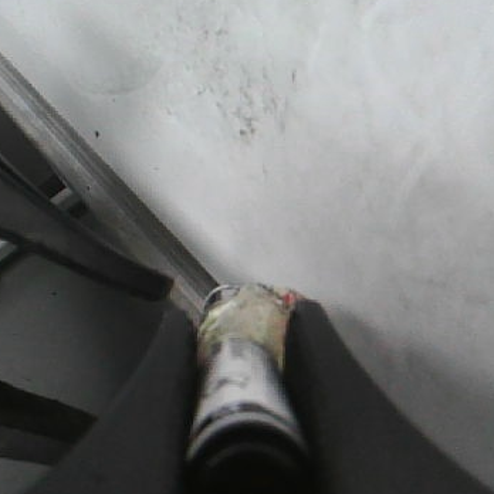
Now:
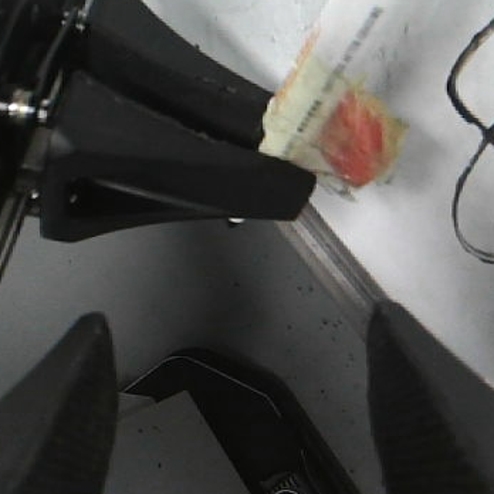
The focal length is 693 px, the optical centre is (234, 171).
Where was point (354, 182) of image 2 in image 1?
moved
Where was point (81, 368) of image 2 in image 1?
on the gripper
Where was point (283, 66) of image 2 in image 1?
[180, 136]
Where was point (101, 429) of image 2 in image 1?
on the gripper
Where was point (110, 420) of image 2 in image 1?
on the gripper
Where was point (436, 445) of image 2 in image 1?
on the gripper
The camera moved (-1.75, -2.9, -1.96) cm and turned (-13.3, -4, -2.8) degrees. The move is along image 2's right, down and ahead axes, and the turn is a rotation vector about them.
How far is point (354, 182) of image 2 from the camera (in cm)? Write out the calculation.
Match in image 1: it moved, so can't triangulate
Estimated depth ≈ 18.2 cm
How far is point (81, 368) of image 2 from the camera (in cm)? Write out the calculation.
Match in image 1: it moves with the camera, so can't triangulate
Estimated depth ≈ 9.5 cm
